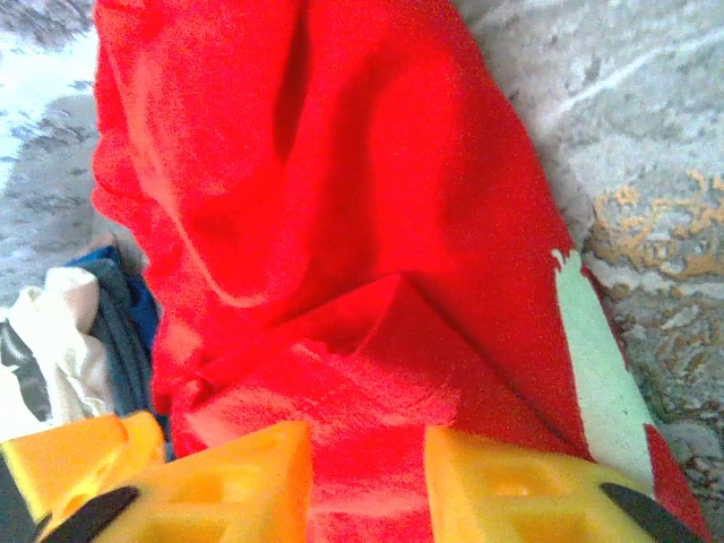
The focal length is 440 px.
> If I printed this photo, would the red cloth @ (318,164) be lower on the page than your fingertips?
No.
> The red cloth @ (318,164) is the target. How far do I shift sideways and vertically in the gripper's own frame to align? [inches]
Shift 0.4 in to the left and 2.2 in up.
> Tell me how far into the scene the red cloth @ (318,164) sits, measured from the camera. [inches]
That's 3.2 in.
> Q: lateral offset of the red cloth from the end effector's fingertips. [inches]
0.4 in to the left, more or less.
